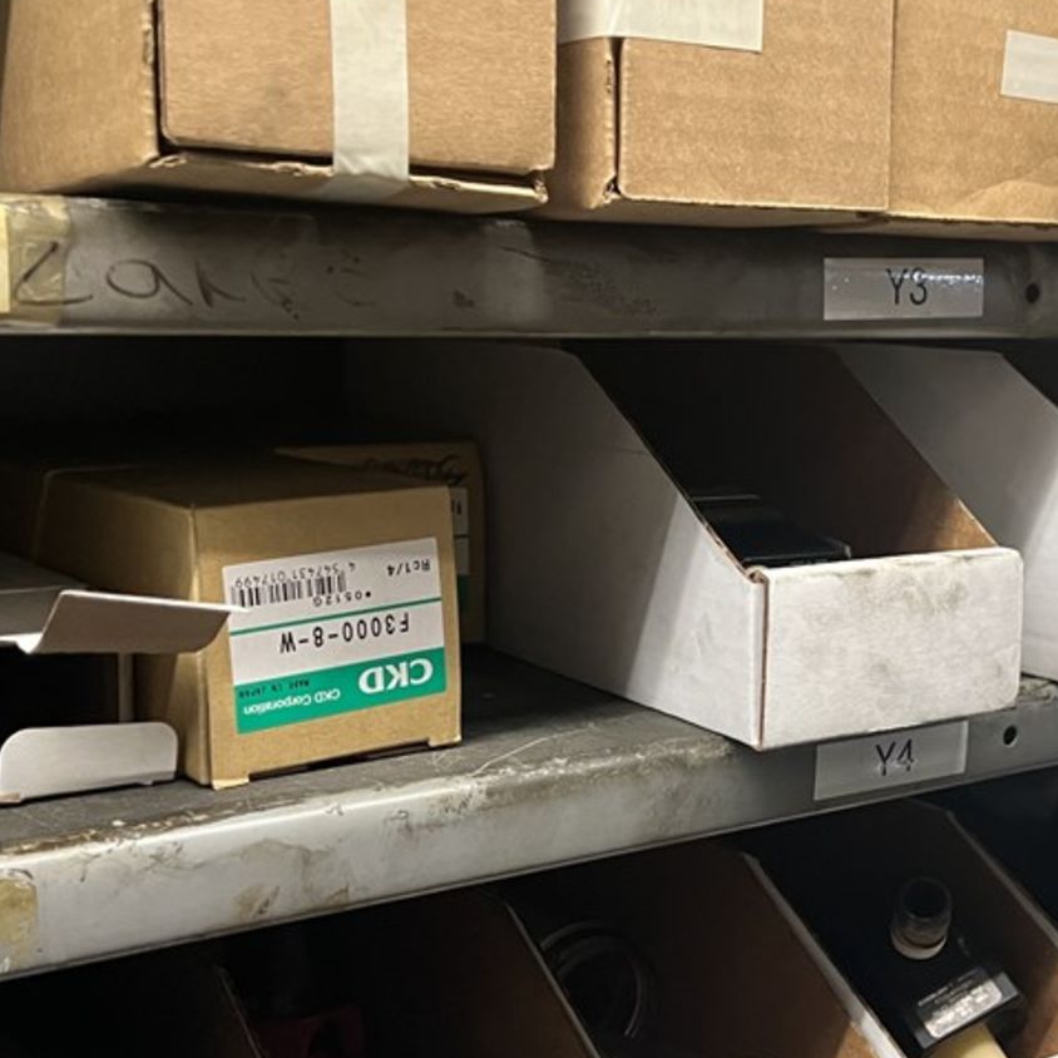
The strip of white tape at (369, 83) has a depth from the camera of 24 in.
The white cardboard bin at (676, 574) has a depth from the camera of 30 in.
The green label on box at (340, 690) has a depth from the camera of 28 in.
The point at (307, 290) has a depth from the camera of 25 in.
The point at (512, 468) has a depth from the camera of 33 in.
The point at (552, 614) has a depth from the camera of 33 in.
